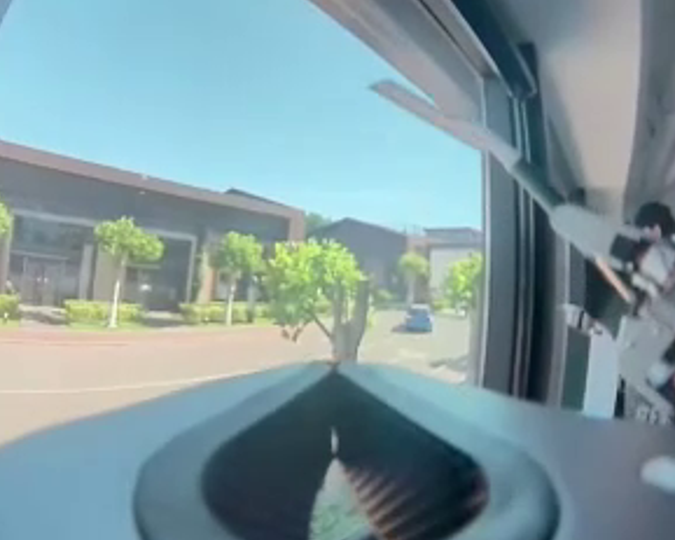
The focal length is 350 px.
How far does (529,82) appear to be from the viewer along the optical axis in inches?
23.28

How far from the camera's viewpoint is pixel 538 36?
1.935ft

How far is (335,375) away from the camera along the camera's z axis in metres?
0.10

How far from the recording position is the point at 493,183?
2.111 feet

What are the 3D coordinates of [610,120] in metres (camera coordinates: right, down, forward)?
(0.887, -0.436, 0.907)

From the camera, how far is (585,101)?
2.712 feet

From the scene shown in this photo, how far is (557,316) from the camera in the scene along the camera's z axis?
638mm

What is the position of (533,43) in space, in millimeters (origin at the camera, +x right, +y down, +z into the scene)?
(442, -476, 617)

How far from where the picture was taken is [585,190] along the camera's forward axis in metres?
1.75

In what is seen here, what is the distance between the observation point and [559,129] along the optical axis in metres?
1.03

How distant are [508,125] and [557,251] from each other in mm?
268

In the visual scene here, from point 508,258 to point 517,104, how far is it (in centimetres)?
31.5

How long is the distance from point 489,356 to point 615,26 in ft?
2.34

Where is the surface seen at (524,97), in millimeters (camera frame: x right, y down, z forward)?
(389, -337, 618)

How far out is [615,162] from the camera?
4.144 feet
